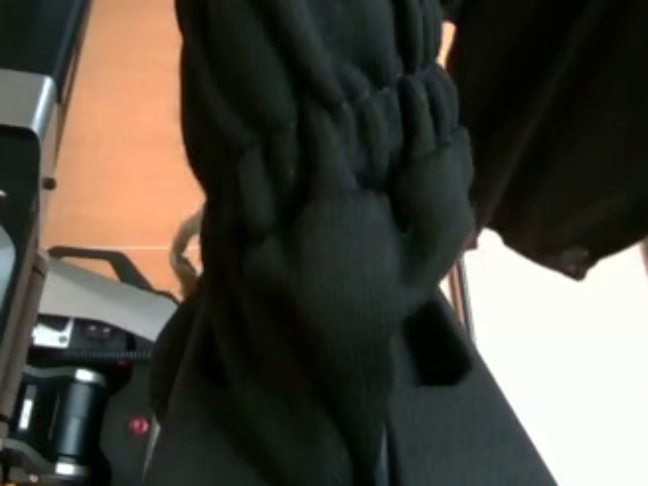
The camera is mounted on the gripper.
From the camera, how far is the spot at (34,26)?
48.8 centimetres.
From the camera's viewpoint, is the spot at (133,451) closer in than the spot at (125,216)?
Yes.
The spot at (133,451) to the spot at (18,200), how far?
62.1 centimetres.
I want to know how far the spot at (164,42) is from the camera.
154.0 centimetres.
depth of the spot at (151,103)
147.5 centimetres.
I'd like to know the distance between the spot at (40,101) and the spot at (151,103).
105.0 centimetres.
